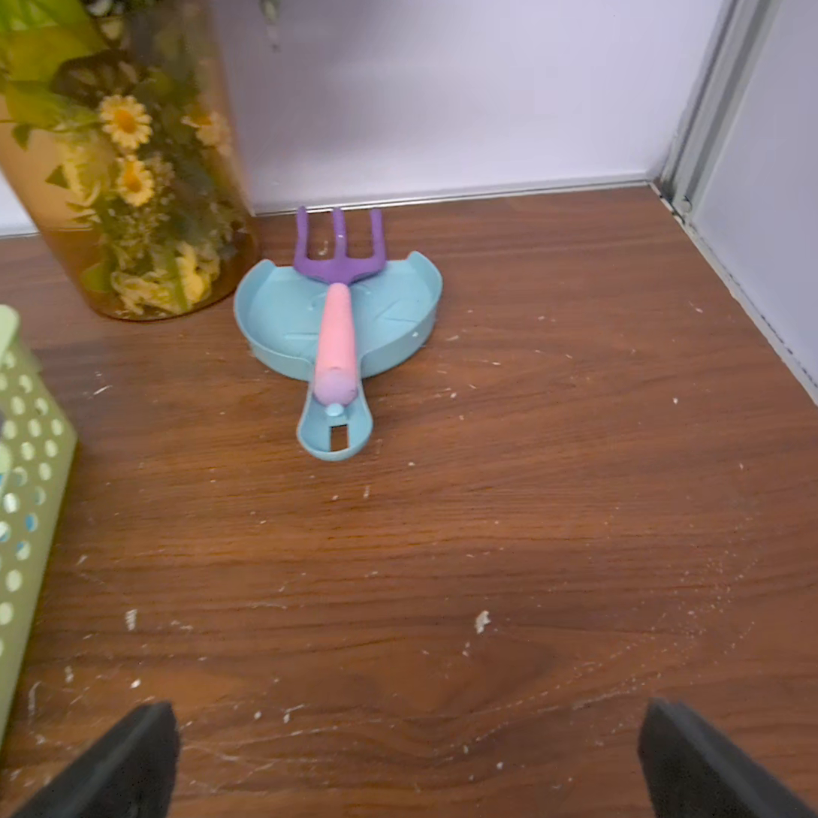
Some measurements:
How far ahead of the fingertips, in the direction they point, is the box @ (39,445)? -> 16.7 centimetres
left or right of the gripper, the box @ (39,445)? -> left
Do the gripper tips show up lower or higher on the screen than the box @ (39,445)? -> lower
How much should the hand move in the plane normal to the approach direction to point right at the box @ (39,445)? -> 17.8 centimetres to the left / 2.6 centimetres down
